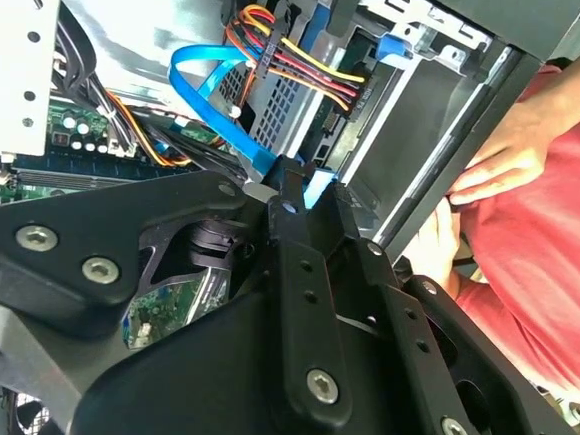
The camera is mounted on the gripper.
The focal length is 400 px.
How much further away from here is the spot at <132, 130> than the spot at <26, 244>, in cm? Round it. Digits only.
18
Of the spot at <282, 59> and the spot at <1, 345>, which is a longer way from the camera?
spot at <282, 59>
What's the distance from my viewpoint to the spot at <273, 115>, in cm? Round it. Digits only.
23
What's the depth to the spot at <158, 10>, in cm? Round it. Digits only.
27
